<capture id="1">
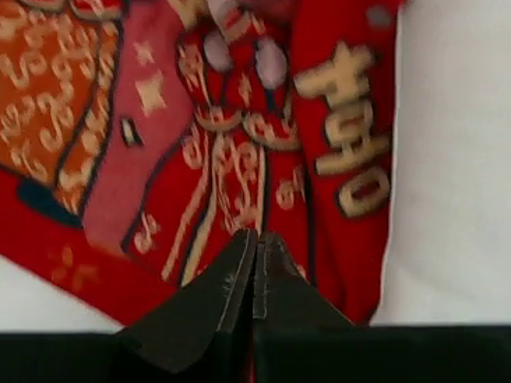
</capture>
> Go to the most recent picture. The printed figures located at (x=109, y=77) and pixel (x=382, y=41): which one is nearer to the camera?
pixel (x=382, y=41)
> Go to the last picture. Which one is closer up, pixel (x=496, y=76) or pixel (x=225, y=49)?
pixel (x=496, y=76)
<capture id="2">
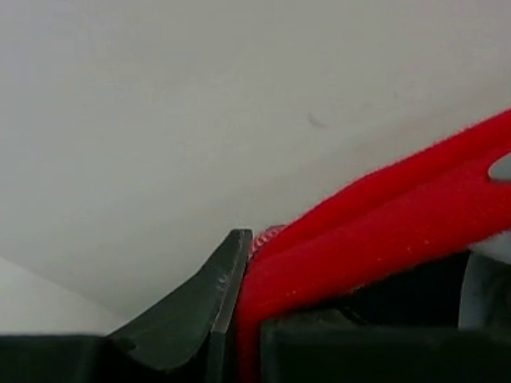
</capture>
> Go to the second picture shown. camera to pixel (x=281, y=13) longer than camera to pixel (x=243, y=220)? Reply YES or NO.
NO
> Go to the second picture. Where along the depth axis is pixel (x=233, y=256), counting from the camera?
120 mm
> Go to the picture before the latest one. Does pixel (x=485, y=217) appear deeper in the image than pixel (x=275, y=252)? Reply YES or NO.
YES
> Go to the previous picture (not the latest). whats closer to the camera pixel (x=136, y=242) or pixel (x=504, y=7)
pixel (x=504, y=7)
